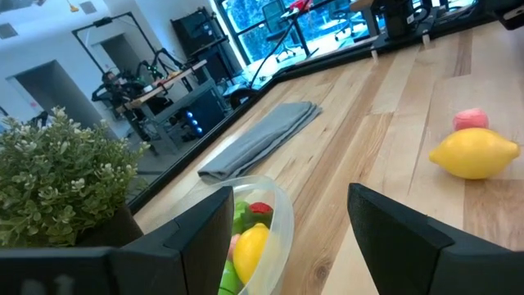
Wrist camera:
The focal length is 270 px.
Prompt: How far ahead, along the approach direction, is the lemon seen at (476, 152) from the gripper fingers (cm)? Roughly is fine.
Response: About 11 cm, forward only.

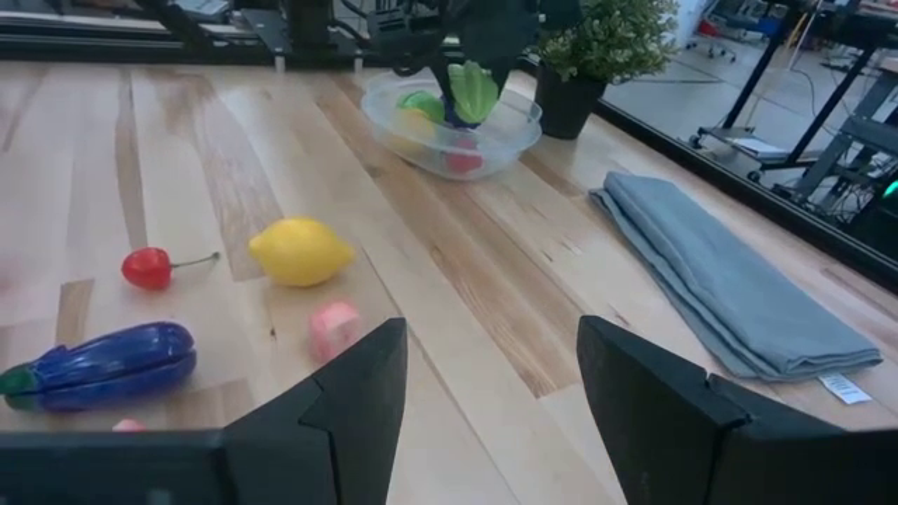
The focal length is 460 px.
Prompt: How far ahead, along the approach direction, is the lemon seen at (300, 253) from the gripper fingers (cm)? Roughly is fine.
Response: About 16 cm, forward only.

